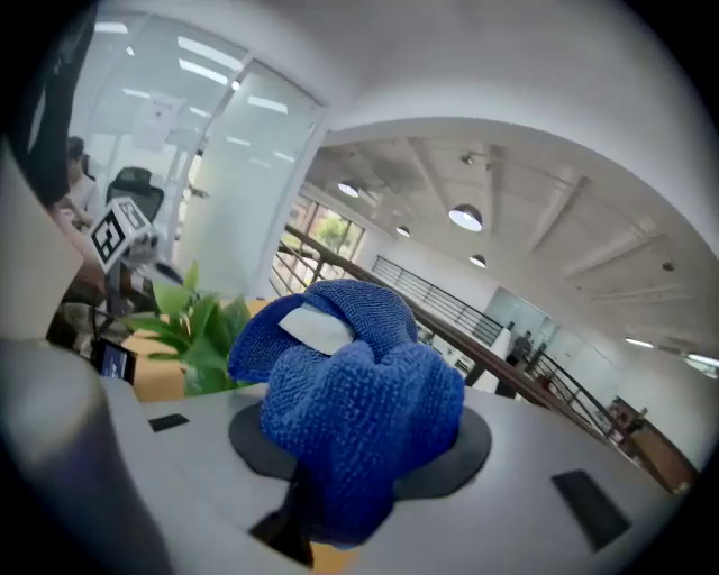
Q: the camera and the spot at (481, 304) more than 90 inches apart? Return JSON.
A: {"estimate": true}
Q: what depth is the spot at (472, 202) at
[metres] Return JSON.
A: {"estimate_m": 3.832}
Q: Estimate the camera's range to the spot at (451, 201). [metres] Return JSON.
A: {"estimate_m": 4.410}
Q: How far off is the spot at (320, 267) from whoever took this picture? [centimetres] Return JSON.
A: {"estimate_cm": 145.4}
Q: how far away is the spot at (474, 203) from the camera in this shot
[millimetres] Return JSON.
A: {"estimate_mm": 3810}
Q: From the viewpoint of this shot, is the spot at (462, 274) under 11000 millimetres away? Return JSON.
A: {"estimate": true}
